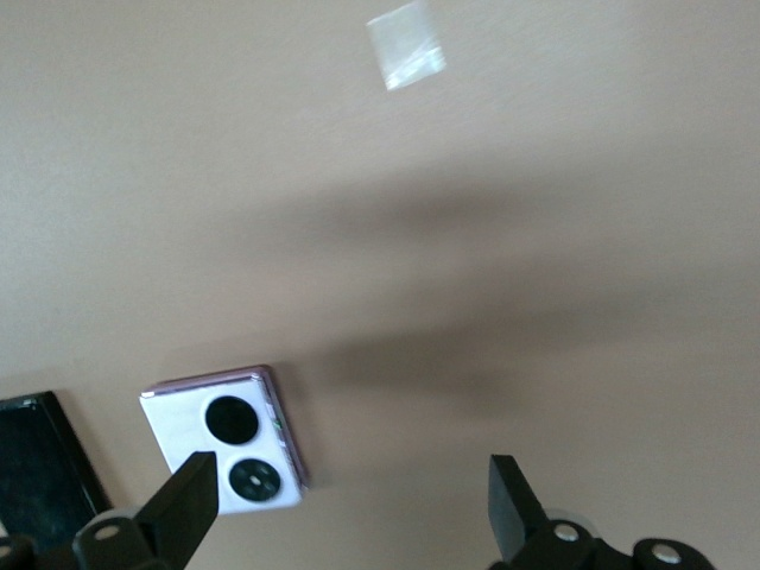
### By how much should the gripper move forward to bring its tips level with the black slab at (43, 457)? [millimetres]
Roughly 114 mm

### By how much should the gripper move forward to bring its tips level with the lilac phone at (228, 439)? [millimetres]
Roughly 89 mm

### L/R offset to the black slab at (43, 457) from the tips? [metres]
0.201 m to the left

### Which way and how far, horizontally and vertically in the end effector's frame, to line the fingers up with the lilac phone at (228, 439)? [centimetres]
7.6 cm to the left; 2.9 cm down

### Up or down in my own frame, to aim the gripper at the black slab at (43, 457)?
Down

